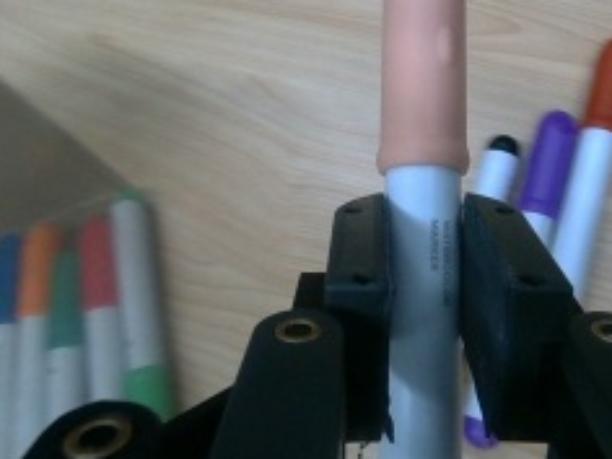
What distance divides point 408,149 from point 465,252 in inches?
0.83

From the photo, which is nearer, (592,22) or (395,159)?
(395,159)

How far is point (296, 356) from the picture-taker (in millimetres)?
69

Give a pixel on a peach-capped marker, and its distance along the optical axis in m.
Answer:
(423,76), 0.098 m

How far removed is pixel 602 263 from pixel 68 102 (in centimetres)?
29.5

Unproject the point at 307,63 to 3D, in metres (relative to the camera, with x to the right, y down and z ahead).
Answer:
(0.001, -0.085, 0.289)

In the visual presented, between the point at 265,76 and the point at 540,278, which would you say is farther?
the point at 265,76

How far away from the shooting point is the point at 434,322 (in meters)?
0.093

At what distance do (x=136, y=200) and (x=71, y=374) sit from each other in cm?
8.3

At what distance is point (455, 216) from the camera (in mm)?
100

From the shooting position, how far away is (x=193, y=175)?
0.954 feet

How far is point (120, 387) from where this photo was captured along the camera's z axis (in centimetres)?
24.5

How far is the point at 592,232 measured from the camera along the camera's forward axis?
0.668 feet

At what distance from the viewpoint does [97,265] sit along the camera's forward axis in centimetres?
26.9

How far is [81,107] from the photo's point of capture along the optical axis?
1.090ft

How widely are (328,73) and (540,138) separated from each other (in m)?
0.113

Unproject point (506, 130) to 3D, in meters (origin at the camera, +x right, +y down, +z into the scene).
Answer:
(0.089, -0.044, 0.240)

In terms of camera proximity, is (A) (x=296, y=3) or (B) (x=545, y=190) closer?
(B) (x=545, y=190)
